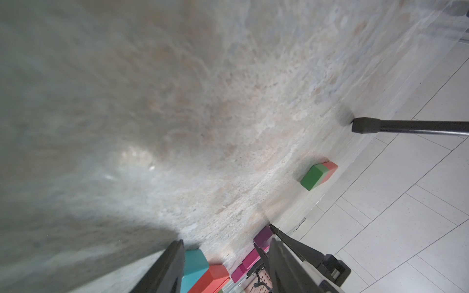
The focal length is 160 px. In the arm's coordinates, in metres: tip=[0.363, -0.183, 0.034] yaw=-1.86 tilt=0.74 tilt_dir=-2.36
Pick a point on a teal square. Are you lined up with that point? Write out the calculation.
Teal square: pixel (194, 265)
Spot straight below the gripper: (209, 218)
Offset right in the image ≈ -0.021 m
Offset up in the image ≈ -0.022 m
Image right, in the arm's axes = (cos(yaw), sin(yaw)) = (cos(-1.86), sin(-1.86)) = (-0.285, -0.958)
Image up, in the arm's axes = (-sin(yaw), cos(yaw)) = (0.958, -0.285)
Move = offset right × image right + offset up × image up = -0.021 × (-0.285, -0.958) + (-0.022) × (0.958, -0.285) = (-0.015, 0.026) m
Goal = tip + move = (0.363, -0.183) + (-0.015, 0.026) = (0.348, -0.157) m
Distance to move = √((-0.015)² + 0.026²) = 0.030 m
Lined up (within 0.02 m)? 0.030 ≥ 0.02, so no
